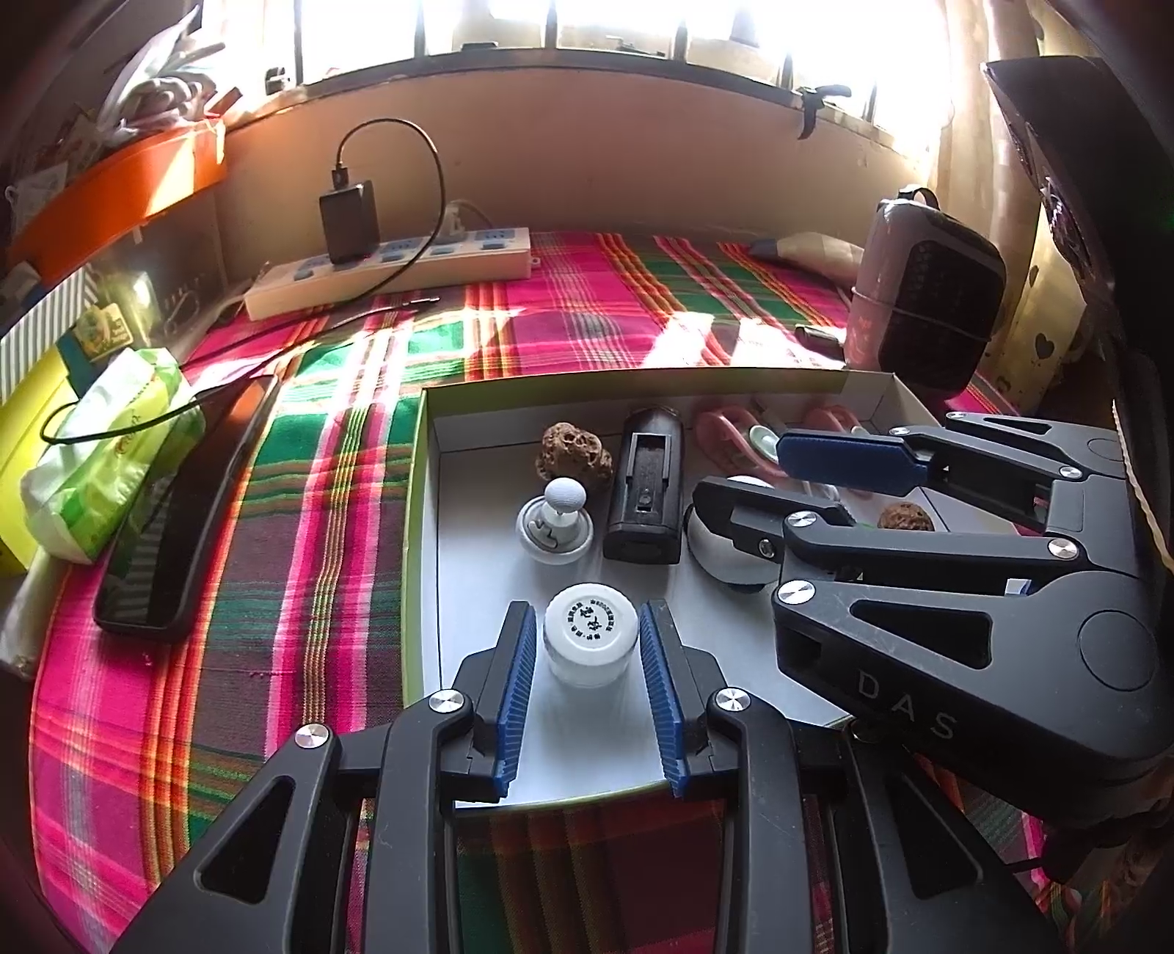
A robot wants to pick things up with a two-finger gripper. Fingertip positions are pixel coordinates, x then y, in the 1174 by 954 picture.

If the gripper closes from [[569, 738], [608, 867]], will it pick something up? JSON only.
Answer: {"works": true}

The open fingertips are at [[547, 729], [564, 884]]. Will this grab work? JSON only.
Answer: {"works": true}

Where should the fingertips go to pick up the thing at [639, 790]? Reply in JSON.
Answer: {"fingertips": [[572, 760], [588, 848]]}

